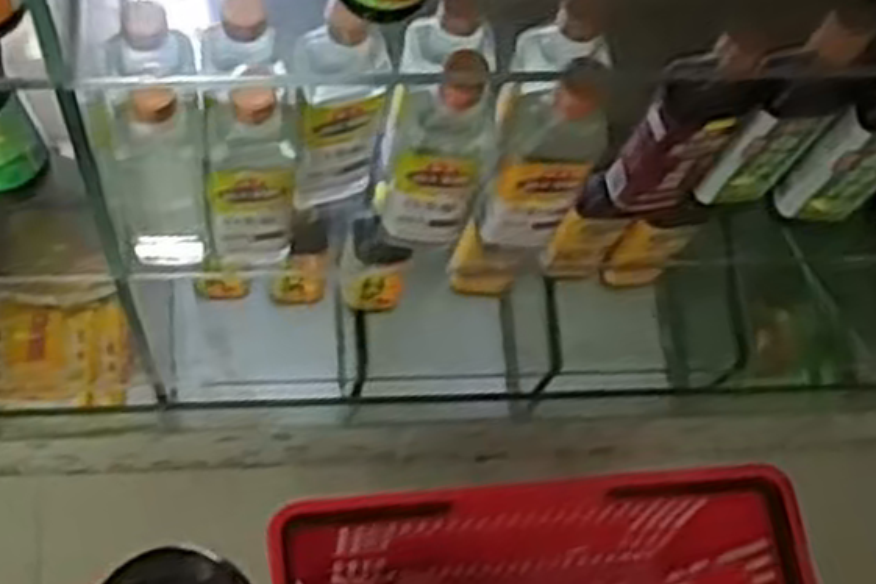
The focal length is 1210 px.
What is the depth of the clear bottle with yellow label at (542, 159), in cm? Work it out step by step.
Endpoints: (577, 63), (526, 256)
Real size ≈ 14.6 cm
Size in pixels = sqrt((577 - 526)^2 + (256 - 63)^2) = 200 px
Depth = focal length * real size / size in pixels = 1210 * 14.6 / 200 = 88.3 cm
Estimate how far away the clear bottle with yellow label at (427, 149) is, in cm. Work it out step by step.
Endpoints: (456, 51), (421, 249)
Real size ≈ 14.7 cm
Size in pixels = sqrt((456 - 421)^2 + (249 - 51)^2) = 201 px
Depth = focal length * real size / size in pixels = 1210 * 14.7 / 201 = 88.5 cm
